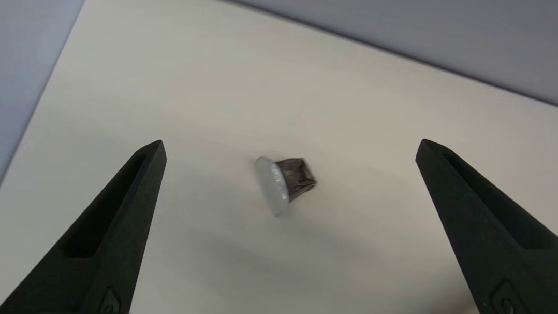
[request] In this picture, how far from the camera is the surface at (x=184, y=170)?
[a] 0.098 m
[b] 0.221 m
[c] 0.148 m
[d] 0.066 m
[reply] b
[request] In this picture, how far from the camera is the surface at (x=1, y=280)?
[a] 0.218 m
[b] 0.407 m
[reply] a
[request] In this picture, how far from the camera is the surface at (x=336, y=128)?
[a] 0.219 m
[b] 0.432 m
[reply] a
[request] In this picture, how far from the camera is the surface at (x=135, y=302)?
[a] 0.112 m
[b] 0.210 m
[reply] b
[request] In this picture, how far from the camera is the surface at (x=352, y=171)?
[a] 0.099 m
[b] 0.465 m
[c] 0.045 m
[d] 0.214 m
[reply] d
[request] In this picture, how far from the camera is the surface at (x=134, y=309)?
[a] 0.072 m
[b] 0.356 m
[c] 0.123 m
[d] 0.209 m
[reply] d
